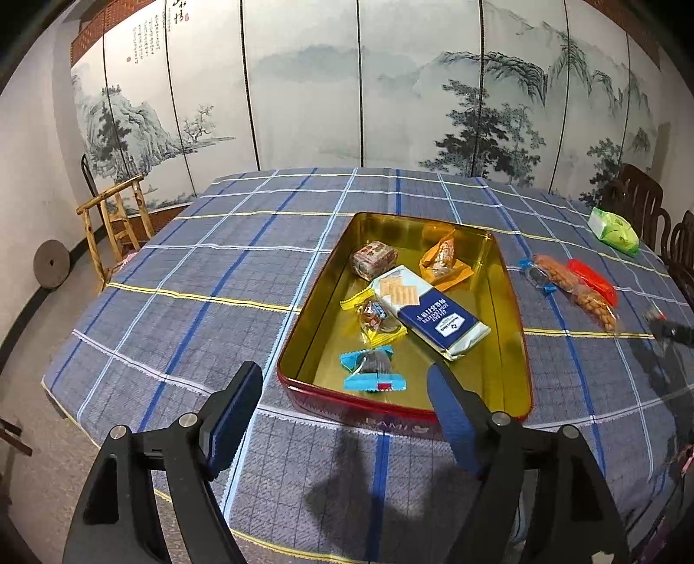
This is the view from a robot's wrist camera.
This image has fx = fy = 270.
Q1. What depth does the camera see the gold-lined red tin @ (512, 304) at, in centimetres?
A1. 20.3 centimetres

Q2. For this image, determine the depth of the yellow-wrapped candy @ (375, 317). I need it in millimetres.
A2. 232 millimetres

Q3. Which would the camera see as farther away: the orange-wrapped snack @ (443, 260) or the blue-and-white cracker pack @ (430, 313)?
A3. the orange-wrapped snack

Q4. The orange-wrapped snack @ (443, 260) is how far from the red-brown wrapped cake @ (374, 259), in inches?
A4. 3.0 inches

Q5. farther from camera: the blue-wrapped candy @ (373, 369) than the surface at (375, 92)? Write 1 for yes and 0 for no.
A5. 0

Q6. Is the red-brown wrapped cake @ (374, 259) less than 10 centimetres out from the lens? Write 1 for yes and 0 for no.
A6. 0

